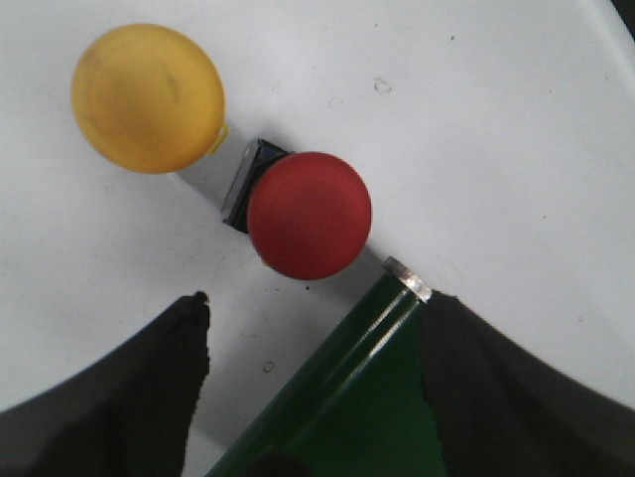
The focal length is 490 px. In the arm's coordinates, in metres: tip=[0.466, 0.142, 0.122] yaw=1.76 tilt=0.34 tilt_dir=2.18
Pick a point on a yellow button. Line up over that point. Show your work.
Yellow button: at (149, 98)
Where the gripper would land: (236, 238)
Gap right in the image ≈ -0.035 m
Gap up in the image ≈ 0.058 m
Image right, in the arm's axes = (cos(yaw), sin(yaw)) = (cos(1.76), sin(1.76)) = (-0.188, 0.982)
Image up, in the arm's axes = (-sin(yaw), cos(yaw)) = (-0.982, -0.188)
Move = gap right × image right + gap up × image up = -0.035 × (-0.188, 0.982) + 0.058 × (-0.982, -0.188) = (-0.050, -0.045) m
Goal = tip + move = (0.466, 0.142) + (-0.050, -0.045) = (0.416, 0.097) m
Distance to move = √((-0.050)² + (-0.045)²) = 0.067 m
Lined up to begin with (within 0.02 m)? 0.067 ≥ 0.02, so no
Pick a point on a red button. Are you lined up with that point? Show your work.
Red button: at (310, 203)
Where the gripper would land: (236, 238)
Gap right in the image ≈ 0.009 m
Gap up in the image ≈ 0.030 m
Image right, in the arm's axes = (cos(yaw), sin(yaw)) = (cos(1.76), sin(1.76)) = (-0.188, 0.982)
Image up, in the arm's axes = (-sin(yaw), cos(yaw)) = (-0.982, -0.188)
Move = gap right × image right + gap up × image up = 0.009 × (-0.188, 0.982) + 0.030 × (-0.982, -0.188) = (-0.031, 0.003) m
Goal = tip + move = (0.466, 0.142) + (-0.031, 0.003) = (0.435, 0.145) m
Distance to move = √((-0.031)² + 0.003²) = 0.031 m
Lined up (within 0.02 m)? 0.031 ≥ 0.02, so no
